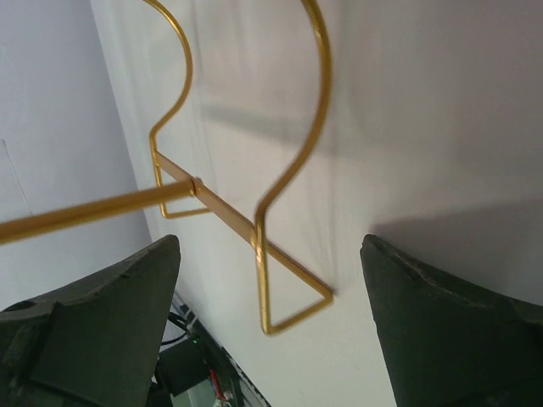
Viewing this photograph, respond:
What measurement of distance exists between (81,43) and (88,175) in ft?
0.776

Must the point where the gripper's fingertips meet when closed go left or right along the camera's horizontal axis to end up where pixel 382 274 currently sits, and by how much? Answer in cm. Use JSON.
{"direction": "right", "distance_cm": 4.2}

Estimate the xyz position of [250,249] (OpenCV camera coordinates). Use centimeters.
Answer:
(-1.9, 3.7, 26.5)

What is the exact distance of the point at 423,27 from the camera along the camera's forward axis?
0.106 meters

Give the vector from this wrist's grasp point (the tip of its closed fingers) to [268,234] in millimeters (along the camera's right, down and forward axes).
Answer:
(-2, 5, 84)

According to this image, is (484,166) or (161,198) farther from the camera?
(161,198)

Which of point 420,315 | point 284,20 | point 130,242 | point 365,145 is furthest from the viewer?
point 130,242

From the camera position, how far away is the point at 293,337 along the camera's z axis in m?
0.245

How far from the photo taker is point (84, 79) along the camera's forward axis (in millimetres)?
597

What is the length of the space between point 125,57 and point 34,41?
242 millimetres

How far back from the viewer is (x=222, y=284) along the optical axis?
0.353 m

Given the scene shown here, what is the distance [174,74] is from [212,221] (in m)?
0.141

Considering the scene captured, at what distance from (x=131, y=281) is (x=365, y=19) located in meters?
0.122

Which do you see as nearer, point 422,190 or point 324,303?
point 422,190

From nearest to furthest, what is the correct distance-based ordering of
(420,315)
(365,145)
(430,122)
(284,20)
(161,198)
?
1. (420,315)
2. (430,122)
3. (365,145)
4. (284,20)
5. (161,198)

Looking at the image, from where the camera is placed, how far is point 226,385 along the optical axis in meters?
0.429

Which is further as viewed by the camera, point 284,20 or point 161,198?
point 161,198

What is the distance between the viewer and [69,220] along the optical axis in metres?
0.161

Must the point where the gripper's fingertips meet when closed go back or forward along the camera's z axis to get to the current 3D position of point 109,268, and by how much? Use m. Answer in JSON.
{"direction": "back", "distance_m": 0.047}

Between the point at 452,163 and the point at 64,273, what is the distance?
725 mm

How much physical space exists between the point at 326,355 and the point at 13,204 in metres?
0.619

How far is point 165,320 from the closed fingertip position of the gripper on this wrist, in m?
0.054

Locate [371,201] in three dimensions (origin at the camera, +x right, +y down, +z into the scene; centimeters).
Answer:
(4.2, -0.1, 14.5)

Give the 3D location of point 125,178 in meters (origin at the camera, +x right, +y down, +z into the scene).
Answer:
(-0.301, -0.050, 0.667)

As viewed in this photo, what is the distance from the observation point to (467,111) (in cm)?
10.2

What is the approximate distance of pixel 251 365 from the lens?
1.141 ft

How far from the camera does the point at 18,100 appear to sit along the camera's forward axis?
553 mm
